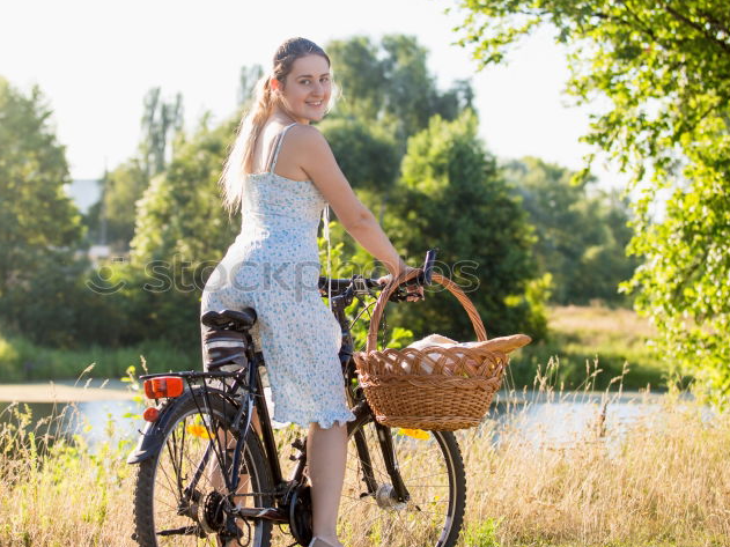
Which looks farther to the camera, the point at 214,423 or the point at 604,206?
the point at 604,206

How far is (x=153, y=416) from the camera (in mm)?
3112

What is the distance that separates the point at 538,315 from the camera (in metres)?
32.1

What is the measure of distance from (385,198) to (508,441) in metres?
27.6

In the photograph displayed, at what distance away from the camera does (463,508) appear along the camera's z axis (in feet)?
13.1

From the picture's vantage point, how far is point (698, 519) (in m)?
5.56

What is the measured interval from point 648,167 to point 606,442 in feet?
13.4

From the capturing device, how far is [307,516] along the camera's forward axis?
11.5 feet

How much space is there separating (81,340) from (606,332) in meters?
16.7

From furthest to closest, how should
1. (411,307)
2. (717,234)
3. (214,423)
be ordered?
(411,307) > (717,234) > (214,423)

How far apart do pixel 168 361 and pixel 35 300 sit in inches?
206

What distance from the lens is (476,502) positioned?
16.8ft

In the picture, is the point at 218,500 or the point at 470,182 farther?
the point at 470,182

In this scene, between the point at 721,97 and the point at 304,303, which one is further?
the point at 721,97

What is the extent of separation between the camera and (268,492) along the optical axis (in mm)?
3407

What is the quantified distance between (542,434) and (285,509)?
9.90 ft

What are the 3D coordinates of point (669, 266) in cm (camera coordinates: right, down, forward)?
(257, -6, 902)

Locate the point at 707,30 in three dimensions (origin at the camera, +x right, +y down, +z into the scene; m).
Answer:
(2.80, -1.99, 8.75)

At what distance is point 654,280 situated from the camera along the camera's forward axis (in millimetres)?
9342

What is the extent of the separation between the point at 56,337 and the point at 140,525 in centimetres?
2867

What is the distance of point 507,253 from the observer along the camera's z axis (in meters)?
31.9

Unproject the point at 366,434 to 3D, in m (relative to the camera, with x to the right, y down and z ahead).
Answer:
(0.00, 0.60, 3.86)

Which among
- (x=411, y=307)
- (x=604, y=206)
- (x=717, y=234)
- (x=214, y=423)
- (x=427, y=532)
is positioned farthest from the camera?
(x=604, y=206)
